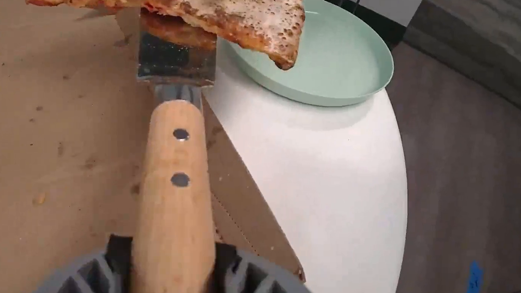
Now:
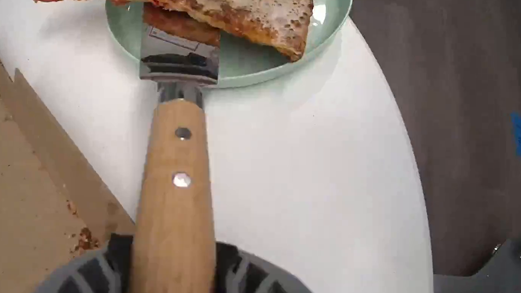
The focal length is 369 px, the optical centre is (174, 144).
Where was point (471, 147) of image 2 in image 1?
[429, 276]
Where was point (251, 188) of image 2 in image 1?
[299, 163]
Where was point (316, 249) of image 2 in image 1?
[334, 213]
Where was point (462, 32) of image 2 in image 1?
[453, 178]
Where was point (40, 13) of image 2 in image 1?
hidden
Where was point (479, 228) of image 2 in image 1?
out of view
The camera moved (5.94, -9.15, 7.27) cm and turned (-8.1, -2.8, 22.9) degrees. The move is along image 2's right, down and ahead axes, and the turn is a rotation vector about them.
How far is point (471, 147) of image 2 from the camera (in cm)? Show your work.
Match in image 1: (429, 276)
Lens distortion: too large to triangulate
Estimated depth ≈ 94.3 cm
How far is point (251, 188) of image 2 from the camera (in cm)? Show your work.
Match in image 1: (299, 163)
Lens distortion: small
Corrected for the turn = (299, 163) rotated by (8.1, 2.8, -22.9) degrees = (308, 57)
Shift in y = 57 − 188 = -131 px
Pixels from centre = 57 − 144 = -87 px
Depth = (focal length × move down − pixels from centre × move ahead) ÷ shift = (369 × (-9.15) − (-87) × 7.27) ÷ (-131) = (-3376.35 − (-632.49)) ÷ (-131) = -2743.86 ÷ (-131) = 20.9 cm
